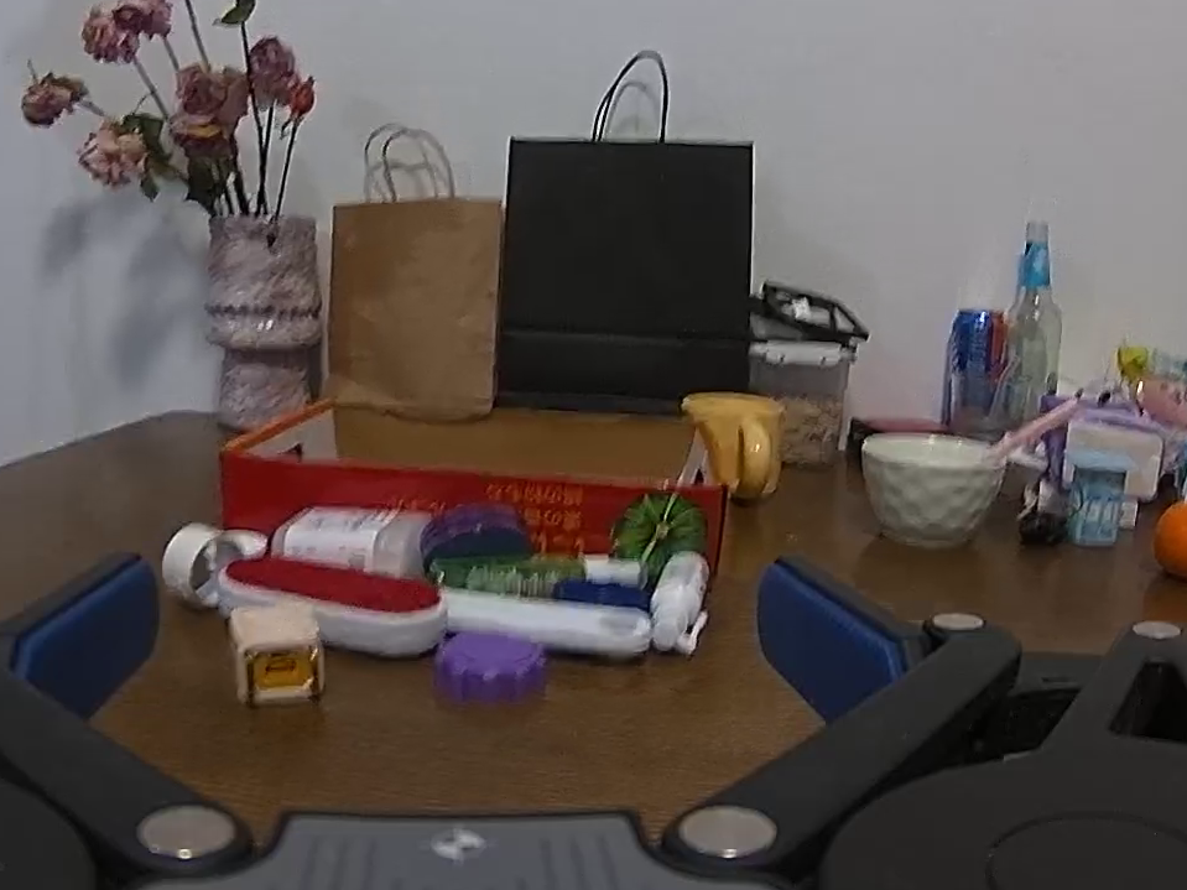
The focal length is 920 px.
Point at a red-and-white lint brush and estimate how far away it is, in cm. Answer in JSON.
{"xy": [336, 597], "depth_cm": 46.7}
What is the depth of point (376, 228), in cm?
103.5
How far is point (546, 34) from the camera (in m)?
1.012
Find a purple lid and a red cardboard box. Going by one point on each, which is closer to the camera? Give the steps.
Purple lid: at (490, 667), depth ≈ 41.2 cm
Red cardboard box: at (467, 485), depth ≈ 56.8 cm
Comparison: 41.2 < 56.8
Closer: purple lid
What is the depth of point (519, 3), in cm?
101.6
